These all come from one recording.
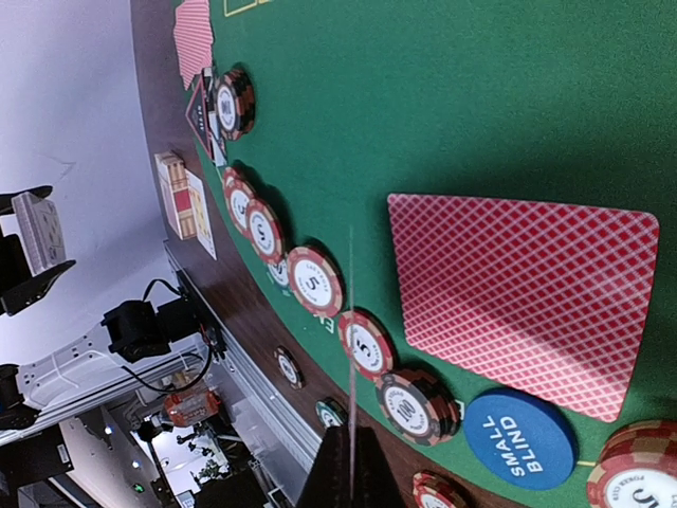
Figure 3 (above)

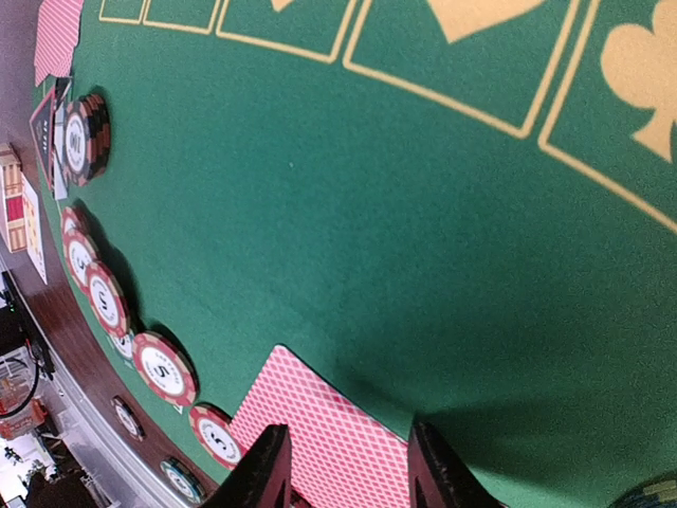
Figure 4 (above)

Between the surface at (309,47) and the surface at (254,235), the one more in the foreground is the surface at (309,47).
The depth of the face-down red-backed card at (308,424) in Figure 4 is one hundred eleven millimetres.
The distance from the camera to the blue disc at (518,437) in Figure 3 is one hundred five millimetres.
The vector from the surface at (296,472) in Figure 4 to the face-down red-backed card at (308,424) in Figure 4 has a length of thirty-one millimetres.
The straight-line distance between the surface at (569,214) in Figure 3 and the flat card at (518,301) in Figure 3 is thirty-one millimetres.
